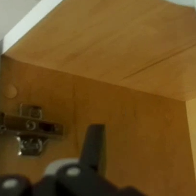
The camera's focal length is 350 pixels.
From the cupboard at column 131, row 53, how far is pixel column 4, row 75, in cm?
12.7 cm

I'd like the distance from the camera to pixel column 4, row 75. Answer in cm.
34.5 cm

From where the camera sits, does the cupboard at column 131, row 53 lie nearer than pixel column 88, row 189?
no

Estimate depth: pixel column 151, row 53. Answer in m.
0.365 m

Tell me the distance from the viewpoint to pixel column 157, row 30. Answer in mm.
321 mm

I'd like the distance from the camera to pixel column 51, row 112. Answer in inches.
14.5 in

